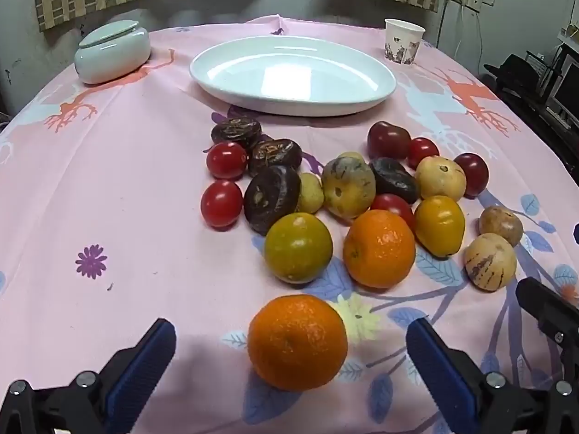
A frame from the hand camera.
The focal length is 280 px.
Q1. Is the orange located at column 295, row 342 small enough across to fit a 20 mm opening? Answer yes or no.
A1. No.

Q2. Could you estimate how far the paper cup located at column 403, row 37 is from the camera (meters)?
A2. About 0.354 m.

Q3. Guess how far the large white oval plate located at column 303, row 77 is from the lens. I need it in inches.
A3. About 13.0 in.

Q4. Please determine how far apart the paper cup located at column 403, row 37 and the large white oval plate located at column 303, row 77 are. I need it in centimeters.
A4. About 21.0 cm.

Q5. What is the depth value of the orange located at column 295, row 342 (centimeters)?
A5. About 11.1 cm.

